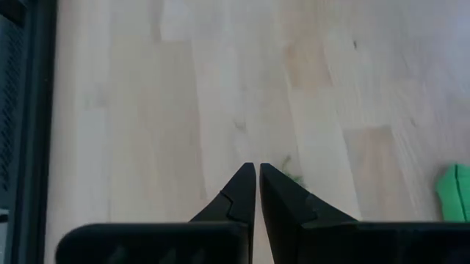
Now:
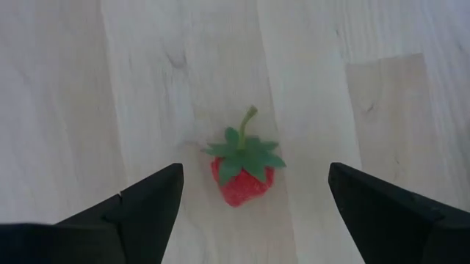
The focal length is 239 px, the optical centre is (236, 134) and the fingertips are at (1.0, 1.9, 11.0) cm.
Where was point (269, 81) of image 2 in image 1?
[297, 139]
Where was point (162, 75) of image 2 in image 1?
[231, 133]
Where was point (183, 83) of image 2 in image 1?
[243, 139]
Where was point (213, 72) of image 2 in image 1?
[262, 132]
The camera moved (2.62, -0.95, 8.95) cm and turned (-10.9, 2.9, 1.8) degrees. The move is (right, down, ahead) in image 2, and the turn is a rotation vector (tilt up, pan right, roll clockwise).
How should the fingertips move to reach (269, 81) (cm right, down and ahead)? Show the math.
In image 1: (297, 139)
Lens distortion: small
With the camera's turn undone = (297, 139) rotated by (10.9, -2.9, -1.8) degrees = (284, 92)
Parallax in x = 284 − 269 = 15 px
Pixels from centre = 284 − 236 = 48 px
Depth = (focal length × move right − pixels from centre × move ahead) / parallax = (239 × 2.62 − 48 × 8.95) / 15 = (626.18 − 429.6) / 15 = 196.58 / 15 = 13.1 cm
Right of the camera = (x − centre x) × depth / focal length = (269 − 236) × 13.1 / 239 = 1.8 cm
Down from the camera = (y − centre y) × depth / focal length = (81 − 134) × 13.1 / 239 = -2.9 cm
From the fingertips = (right, down, depth) − fingertips = (1.8, -2.9, 13.1) − (1.0, 1.9, 11.0) = (0.8, -4.8, 2.1) cm
If I closed now, would that point be between the fingertips? no
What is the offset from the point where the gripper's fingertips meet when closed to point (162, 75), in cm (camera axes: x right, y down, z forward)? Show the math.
In image 1: (231, 133)
Lens distortion: small
With the camera's turn undone = (231, 133) rotated by (10.9, -2.9, -1.8) degrees = (218, 87)
Parallax in x = 218 − 162 = 56 px
Pixels from centre = 218 − 236 = -18 px
Depth = (focal length × move right − pixels from centre × move ahead) / parallax = (239 × 2.62 − (-18) × 8.95) / 56 = (626.18 − (-161.1)) / 56 = 787.28 / 56 = 14.1 cm
Right of the camera = (x − centre x) × depth / focal length = (162 − 236) × 14.1 / 239 = -4.4 cm
Down from the camera = (y − centre y) × depth / focal length = (75 − 134) × 14.1 / 239 = -3.5 cm
From the fingertips = (right, down, depth) − fingertips = (-4.4, -3.5, 14.1) − (1.0, 1.9, 11.0) = (-5.4, -5.4, 3.1) cm
If I closed now, would that point be between the fingertips? no
